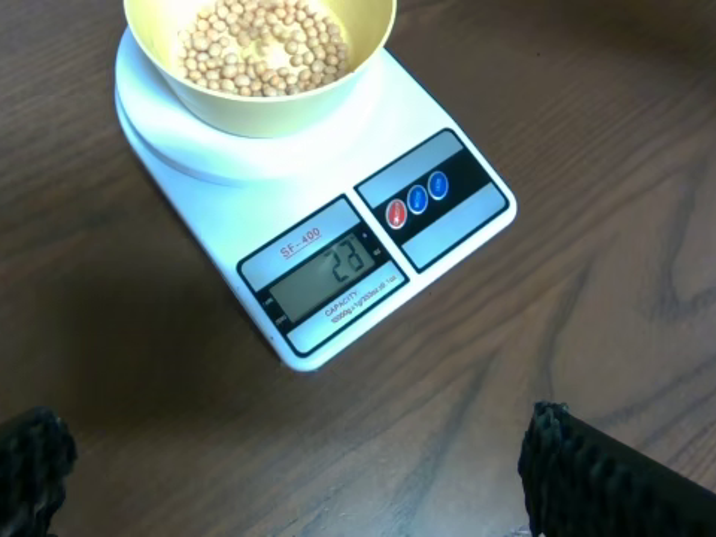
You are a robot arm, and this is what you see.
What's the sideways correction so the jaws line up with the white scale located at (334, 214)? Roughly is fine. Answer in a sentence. To be in line with the white scale, the fingertips should slide 18 millimetres right.
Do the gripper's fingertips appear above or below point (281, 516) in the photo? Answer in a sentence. The gripper's fingertips appear above point (281, 516) in the photo.
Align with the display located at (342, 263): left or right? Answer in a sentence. To reach the display located at (342, 263), the hand has to go right.
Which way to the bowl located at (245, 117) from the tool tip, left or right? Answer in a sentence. In the photo, the bowl is found to the left of the gripper.
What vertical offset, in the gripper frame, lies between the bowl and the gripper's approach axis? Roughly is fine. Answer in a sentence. The up/down offset of the bowl from the tool axis, in the end effector's frame, is 39 millimetres up.
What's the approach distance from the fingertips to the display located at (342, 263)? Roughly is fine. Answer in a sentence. The along-axis distance from the fingertips to the display located at (342, 263) works out to 145 millimetres.
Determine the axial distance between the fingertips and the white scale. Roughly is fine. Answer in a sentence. Along the tool axis, the white scale sits beyond the tool tip by 161 millimetres.
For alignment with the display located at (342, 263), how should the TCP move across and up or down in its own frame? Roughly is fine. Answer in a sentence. The alignment correction needed for the display located at (342, 263) in the gripper's own frame is 21 millimetres right and 30 millimetres down.
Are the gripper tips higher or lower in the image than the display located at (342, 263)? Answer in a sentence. The gripper tips are lower in the image.
